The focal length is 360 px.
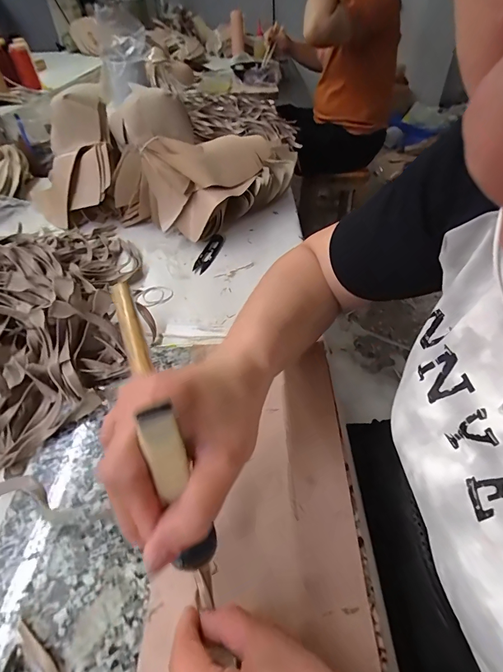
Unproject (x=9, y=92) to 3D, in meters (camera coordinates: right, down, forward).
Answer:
(-0.615, -0.618, 0.904)

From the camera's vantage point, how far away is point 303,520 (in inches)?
10.80

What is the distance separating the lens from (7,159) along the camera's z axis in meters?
0.739

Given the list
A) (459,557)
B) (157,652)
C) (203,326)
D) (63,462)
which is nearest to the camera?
(459,557)

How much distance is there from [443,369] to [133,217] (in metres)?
0.602

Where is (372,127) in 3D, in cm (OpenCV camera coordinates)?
(47.9, -82.6, 141.3)

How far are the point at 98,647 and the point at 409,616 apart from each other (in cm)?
23.4

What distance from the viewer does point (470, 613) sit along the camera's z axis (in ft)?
0.566

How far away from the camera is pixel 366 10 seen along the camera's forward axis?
3.597 feet

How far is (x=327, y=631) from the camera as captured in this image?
8.95 inches

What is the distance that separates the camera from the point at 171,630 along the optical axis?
22.9cm

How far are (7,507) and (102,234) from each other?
47.0 cm

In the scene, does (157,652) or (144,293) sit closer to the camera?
(157,652)

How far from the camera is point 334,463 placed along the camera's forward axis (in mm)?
305

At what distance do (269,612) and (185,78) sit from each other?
1.874m

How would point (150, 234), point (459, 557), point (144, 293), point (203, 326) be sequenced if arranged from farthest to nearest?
point (150, 234) → point (144, 293) → point (203, 326) → point (459, 557)

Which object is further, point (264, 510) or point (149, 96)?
point (149, 96)

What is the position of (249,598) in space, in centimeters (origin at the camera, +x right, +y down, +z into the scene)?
(-0.1, 17.6, 23.9)

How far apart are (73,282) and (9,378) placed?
0.372 feet

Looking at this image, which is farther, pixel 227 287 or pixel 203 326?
pixel 227 287

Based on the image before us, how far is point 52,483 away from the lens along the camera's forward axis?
0.979 ft

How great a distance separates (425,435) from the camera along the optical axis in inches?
8.80

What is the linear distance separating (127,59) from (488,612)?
1.147 metres
